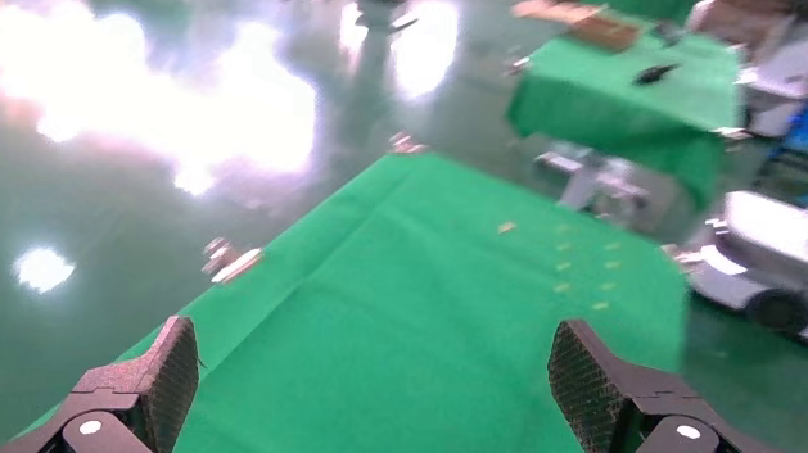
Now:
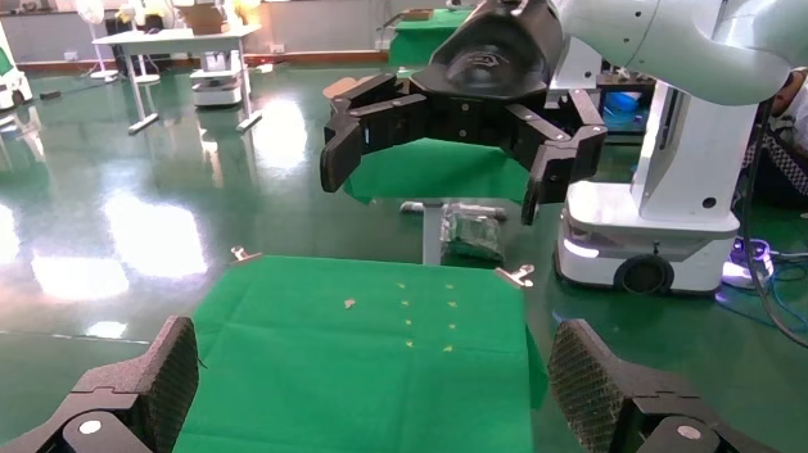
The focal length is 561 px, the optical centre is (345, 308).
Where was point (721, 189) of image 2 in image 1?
out of view
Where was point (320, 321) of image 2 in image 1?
[473, 235]
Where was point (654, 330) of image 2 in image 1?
[765, 369]
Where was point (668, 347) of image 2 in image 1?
[775, 391]
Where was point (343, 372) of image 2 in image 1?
[489, 292]
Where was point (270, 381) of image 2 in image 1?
[415, 275]
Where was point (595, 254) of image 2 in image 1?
[736, 273]
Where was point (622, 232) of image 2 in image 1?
[779, 260]
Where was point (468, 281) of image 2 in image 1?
[630, 248]
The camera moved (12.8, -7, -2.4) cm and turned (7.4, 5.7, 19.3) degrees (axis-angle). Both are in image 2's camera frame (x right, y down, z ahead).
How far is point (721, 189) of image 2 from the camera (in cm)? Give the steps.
In image 1: out of view, so can't triangulate
Depth: about 173.6 cm
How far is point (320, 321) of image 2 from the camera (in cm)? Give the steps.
In image 1: (473, 235)
Lens distortion: small
Corrected for the turn = (473, 235) rotated by (-7.4, -5.7, -19.3) degrees = (397, 279)
Disparity in x = 397 - 320 = 77 px
Pixels from centre = 397 - 345 = 52 px
Depth = (focal length * move right - pixels from centre * move ahead) / disparity = (561 * 12.8 - 52 * (-2.4)) / 77 = (7180.8 - (-124.8)) / 77 = 7305.6 / 77 = 94.9 cm
